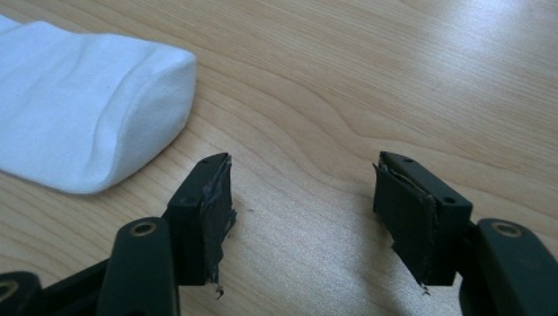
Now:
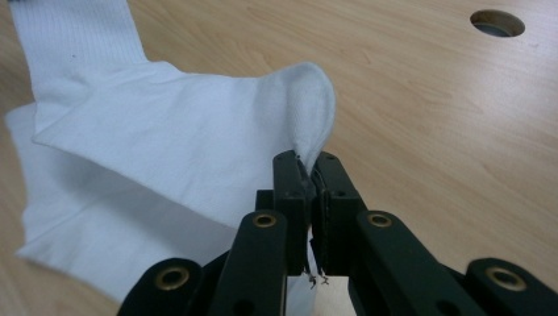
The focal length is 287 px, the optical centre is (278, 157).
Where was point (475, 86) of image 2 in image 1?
out of view
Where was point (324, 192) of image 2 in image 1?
on the gripper
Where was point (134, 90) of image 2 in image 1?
out of view
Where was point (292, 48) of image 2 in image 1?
out of view
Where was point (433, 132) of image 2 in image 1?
out of view
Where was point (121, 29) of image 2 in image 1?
out of view
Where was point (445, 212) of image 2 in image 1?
[353, 37]
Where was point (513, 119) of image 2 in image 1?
out of view
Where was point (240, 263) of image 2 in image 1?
on the gripper
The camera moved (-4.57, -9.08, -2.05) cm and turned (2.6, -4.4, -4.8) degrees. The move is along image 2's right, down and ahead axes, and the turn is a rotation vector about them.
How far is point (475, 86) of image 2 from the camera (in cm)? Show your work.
Match in image 1: out of view, so can't triangulate
Depth ≈ 23.9 cm
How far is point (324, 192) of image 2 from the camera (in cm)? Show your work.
Match in image 1: it moves with the camera, so can't triangulate
Depth ≈ 8.1 cm
